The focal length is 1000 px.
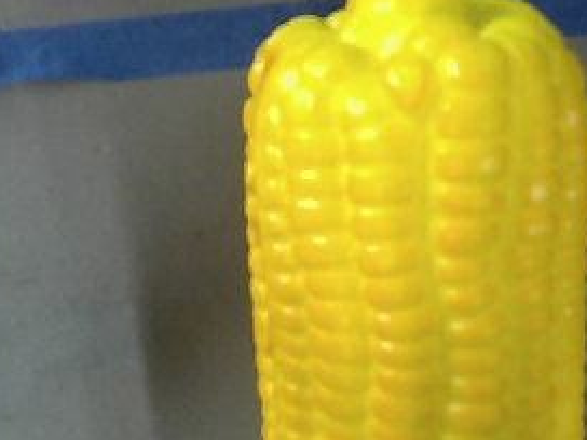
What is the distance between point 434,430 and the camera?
0.132m

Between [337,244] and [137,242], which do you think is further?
[137,242]

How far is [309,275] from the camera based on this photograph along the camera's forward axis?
0.133 m

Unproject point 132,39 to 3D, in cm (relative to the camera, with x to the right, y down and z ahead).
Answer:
(-2.6, -2.9, 16.3)

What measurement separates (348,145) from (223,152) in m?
0.047

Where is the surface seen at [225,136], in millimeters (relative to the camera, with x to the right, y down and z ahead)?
(-11, -14, 168)

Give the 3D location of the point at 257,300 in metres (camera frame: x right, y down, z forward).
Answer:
(-0.005, 0.012, 0.147)

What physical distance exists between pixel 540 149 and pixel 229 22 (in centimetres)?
5.9

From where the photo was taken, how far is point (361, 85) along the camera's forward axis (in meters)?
0.125

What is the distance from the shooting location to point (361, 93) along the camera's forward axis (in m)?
0.125

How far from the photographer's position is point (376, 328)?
129mm

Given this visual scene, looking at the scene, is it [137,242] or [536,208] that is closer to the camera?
[536,208]

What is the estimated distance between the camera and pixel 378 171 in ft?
0.408

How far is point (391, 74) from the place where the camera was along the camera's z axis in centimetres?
12.5

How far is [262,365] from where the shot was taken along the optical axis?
0.490ft

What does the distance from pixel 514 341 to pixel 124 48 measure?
0.078m

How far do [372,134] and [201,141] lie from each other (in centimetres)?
5.0

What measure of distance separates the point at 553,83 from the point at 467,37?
1.3 centimetres

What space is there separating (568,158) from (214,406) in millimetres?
81

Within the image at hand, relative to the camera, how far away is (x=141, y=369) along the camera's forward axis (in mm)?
177
